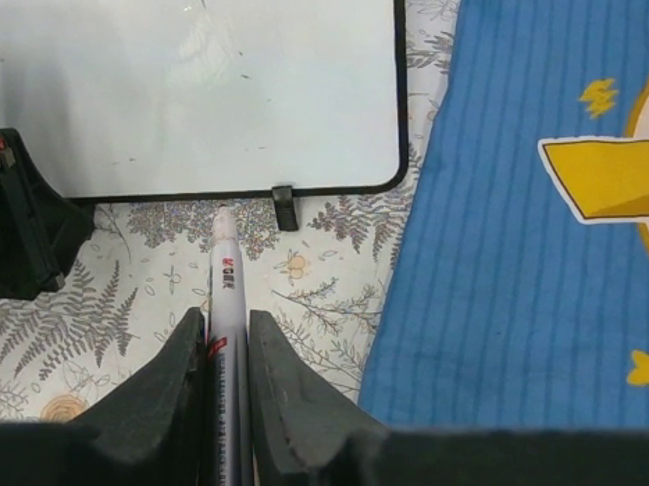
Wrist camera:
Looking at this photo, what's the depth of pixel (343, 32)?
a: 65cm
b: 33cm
b
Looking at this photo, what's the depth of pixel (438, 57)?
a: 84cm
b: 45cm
b
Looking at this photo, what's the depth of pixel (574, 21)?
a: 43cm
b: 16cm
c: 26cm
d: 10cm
a
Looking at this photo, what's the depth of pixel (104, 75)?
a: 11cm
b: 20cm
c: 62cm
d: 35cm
d
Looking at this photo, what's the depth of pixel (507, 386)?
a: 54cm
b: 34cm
b
